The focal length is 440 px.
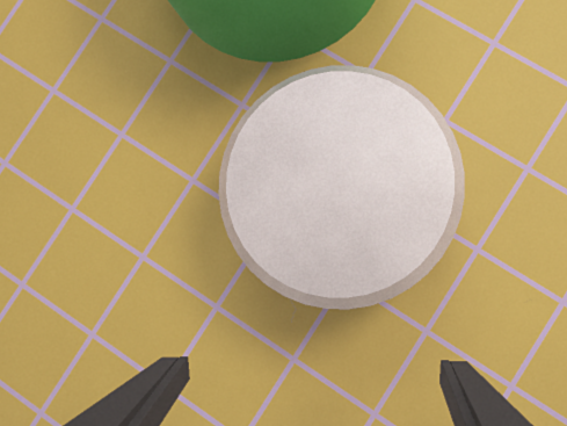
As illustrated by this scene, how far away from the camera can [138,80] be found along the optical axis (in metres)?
0.21

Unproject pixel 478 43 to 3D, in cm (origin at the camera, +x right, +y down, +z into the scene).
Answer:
(8.2, -7.0, 17.9)

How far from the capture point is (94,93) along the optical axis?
0.21m

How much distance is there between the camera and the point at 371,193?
14.5cm

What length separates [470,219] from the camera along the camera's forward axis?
17.0 centimetres

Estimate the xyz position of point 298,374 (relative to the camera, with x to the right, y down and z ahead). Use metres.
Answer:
(0.007, 0.065, 0.177)

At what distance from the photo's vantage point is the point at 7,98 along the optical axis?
0.723 ft

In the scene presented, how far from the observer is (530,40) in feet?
0.57

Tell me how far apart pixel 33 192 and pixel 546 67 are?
0.23 metres

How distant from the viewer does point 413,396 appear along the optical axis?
6.53 inches

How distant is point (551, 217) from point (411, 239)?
69 millimetres

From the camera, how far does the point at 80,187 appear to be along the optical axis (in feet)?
0.68

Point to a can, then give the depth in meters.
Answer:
(341,187), 0.147 meters
